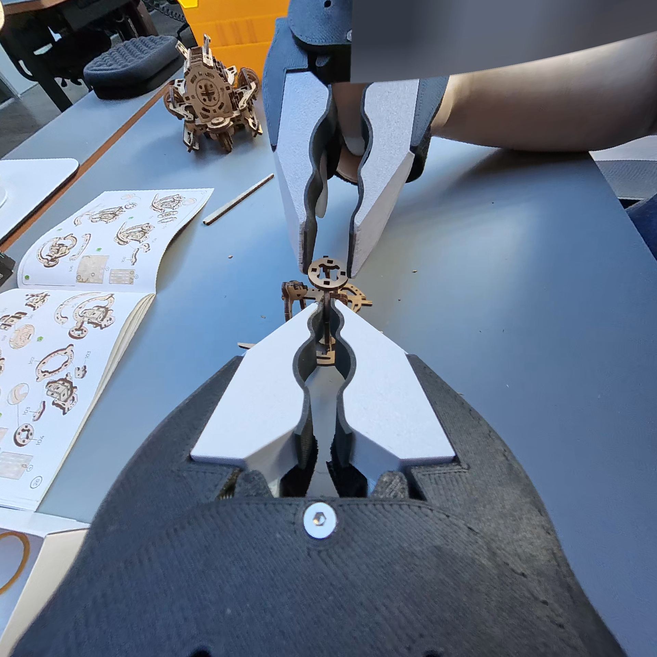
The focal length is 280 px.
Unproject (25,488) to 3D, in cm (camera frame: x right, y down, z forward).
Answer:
(-17.6, 9.3, 16.0)

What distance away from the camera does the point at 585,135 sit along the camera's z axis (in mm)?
249

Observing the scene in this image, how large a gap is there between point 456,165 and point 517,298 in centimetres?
17.1

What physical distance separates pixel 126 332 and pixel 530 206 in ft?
1.139

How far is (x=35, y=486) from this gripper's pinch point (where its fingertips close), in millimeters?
201

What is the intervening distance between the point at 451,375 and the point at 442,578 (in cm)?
14.1

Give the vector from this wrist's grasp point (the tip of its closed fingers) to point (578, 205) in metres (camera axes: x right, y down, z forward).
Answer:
(0.213, -0.090, 0.081)

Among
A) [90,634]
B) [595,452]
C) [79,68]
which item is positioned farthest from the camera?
[79,68]

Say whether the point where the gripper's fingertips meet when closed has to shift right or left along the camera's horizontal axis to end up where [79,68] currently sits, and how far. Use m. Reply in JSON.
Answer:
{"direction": "left", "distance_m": 1.748}

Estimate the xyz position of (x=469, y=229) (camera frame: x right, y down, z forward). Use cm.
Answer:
(12.0, -8.4, 23.4)

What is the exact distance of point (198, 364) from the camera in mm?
193

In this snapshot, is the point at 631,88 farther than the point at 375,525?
Yes

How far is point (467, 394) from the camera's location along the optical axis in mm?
164

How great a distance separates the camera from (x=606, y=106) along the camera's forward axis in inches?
9.08

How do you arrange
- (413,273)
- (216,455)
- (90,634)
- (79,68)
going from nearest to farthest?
(90,634)
(216,455)
(413,273)
(79,68)

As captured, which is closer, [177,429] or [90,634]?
[90,634]

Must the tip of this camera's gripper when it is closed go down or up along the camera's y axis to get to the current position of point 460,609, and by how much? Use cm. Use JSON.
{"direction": "down", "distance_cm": 5.5}

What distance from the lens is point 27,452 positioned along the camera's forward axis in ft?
0.561

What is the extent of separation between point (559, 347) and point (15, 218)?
1.755 feet

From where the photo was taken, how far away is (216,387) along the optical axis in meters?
0.083

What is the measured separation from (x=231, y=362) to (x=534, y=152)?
0.359 metres

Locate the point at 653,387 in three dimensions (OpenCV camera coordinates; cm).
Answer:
(18.2, 3.3, 15.4)

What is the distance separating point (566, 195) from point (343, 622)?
331mm

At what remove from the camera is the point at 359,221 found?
0.133m

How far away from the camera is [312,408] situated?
0.169m

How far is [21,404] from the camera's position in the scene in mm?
188
